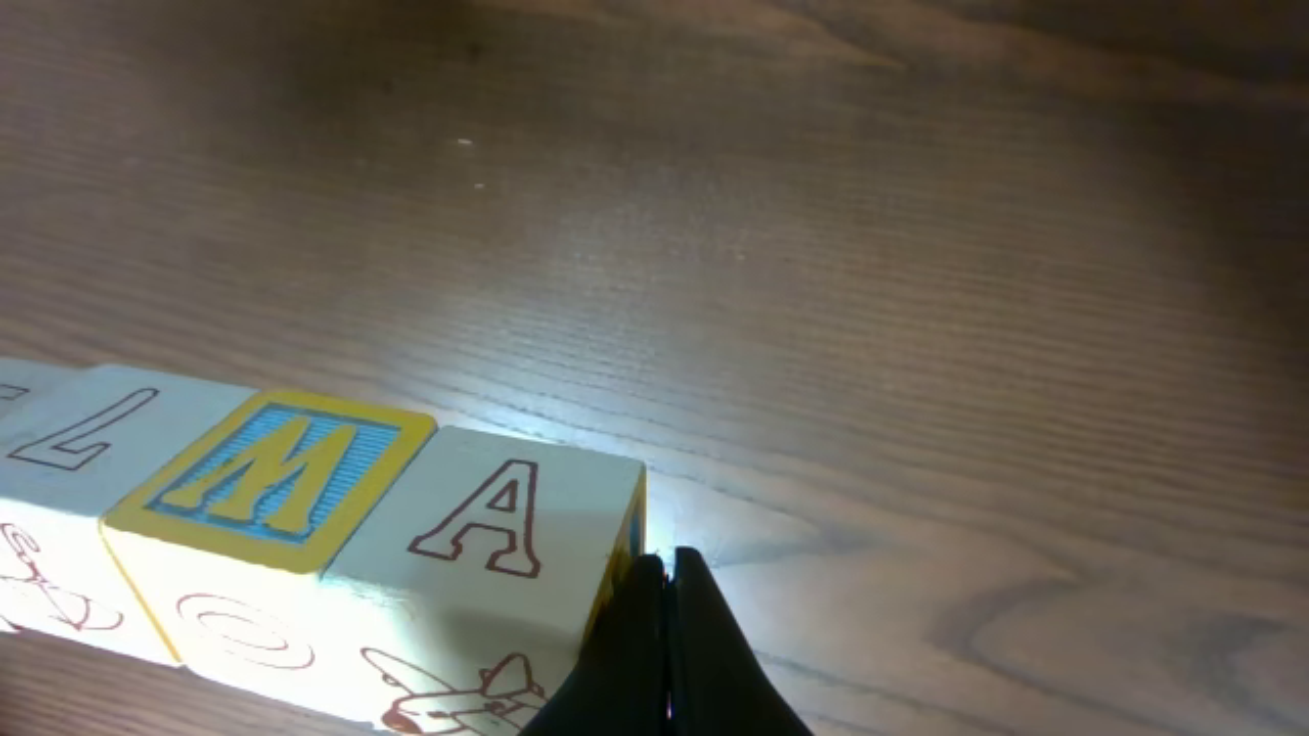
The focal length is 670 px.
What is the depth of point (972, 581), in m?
0.266
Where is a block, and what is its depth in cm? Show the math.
Pixel: (97, 432)
Edge pixels: (65, 636), (136, 369)
Apparent span = √((136 − 65)² + (636 − 369)²) = 276 px
Real span ≈ 4.4 cm
Depth = focal length × real span ÷ apparent span = 670 × 4.4 ÷ 276 = 10.7 cm
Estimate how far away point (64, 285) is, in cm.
28.9
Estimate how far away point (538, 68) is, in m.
0.255
